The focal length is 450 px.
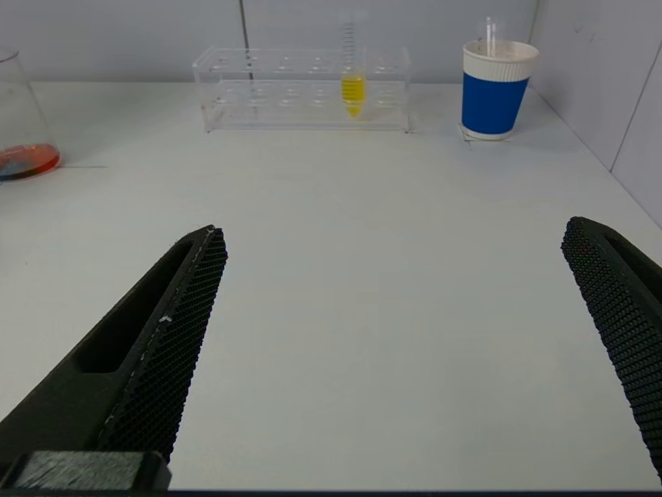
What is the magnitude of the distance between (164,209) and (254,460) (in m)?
0.252

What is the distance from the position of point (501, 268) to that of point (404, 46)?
0.437 meters

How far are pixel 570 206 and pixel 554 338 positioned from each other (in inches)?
6.53

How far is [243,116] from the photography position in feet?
1.758

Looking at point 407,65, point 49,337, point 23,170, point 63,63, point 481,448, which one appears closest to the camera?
point 481,448

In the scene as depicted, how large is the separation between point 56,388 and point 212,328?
0.216 metres

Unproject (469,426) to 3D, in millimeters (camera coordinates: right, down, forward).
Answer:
(72, 92, 227)

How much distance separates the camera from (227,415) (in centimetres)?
24.0

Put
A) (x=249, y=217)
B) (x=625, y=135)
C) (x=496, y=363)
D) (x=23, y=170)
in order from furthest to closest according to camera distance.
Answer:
(x=23, y=170), (x=625, y=135), (x=249, y=217), (x=496, y=363)

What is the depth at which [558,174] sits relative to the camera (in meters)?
0.434

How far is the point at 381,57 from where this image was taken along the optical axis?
0.649 m

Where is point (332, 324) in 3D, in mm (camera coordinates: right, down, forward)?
(1, 48, 288)

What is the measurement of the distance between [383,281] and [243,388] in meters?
0.121

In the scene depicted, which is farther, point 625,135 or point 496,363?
point 625,135

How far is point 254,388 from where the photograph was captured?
0.825ft

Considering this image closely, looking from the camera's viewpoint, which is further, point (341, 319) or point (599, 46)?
point (599, 46)

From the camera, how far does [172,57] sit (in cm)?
66.7

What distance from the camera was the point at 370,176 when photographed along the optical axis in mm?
437

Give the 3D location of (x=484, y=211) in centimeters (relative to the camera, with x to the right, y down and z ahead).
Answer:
(13.4, -3.2, 38.4)

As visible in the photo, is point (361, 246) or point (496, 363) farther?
point (361, 246)

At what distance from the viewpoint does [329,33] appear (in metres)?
0.634

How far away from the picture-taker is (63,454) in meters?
0.063

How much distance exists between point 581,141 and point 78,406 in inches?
21.68
